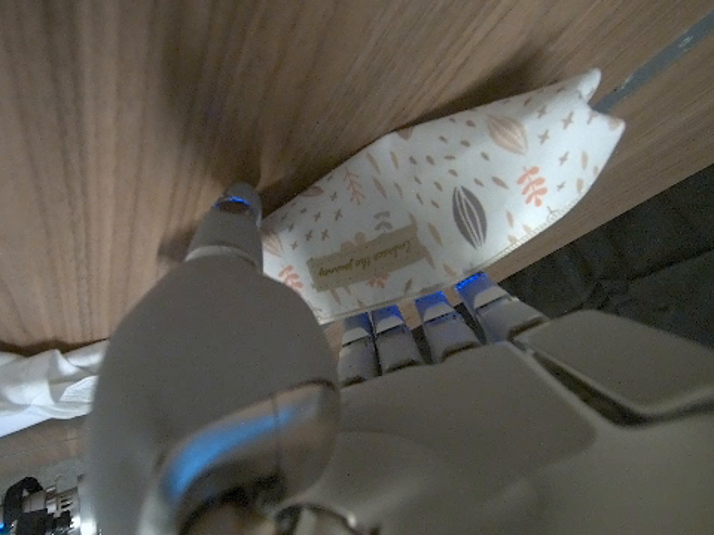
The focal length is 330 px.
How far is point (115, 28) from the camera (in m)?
0.084
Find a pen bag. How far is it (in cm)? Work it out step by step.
Location: (438, 216)
Opposite edges: (419, 125), (470, 273)
Span in pixels = sqrt((470 - 419)**2 + (273 - 125)**2) = 157 px
True span ~ 6.0 cm
Depth = focal length * true span / span in pixels = 330 * 6.0 / 157 = 12.6 cm
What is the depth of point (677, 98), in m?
0.195
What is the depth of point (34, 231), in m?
0.132
